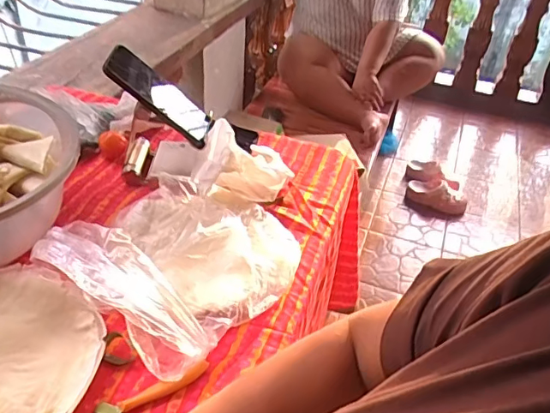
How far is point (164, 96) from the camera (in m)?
0.684
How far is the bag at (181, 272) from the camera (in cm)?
59.0
